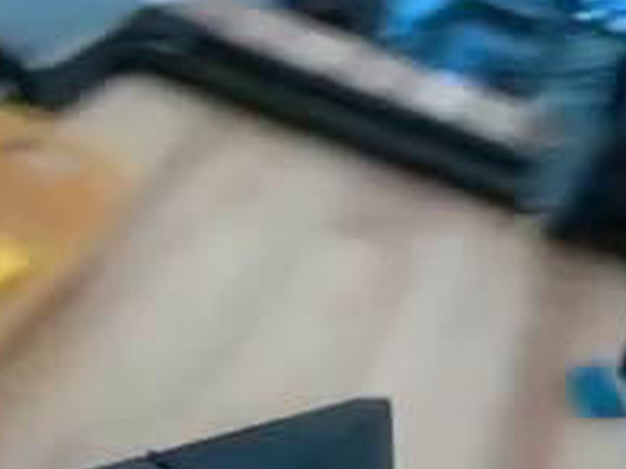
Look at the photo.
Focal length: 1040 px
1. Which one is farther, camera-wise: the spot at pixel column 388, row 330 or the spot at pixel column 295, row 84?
The spot at pixel column 295, row 84.
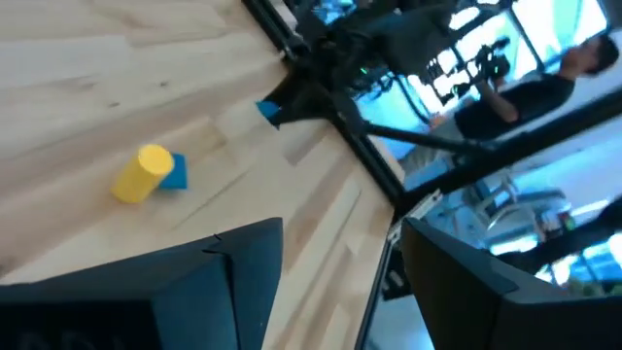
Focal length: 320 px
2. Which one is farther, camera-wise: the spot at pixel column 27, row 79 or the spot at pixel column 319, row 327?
The spot at pixel column 319, row 327.
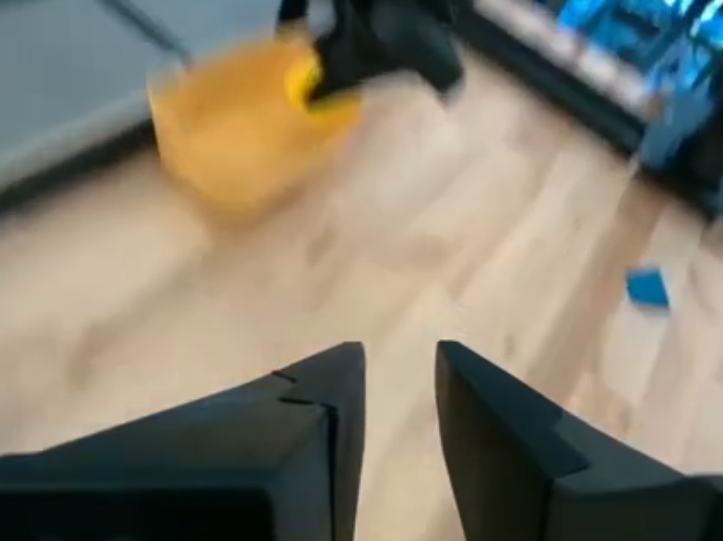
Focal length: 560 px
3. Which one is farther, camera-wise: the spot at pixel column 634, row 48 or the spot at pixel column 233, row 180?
The spot at pixel column 634, row 48.
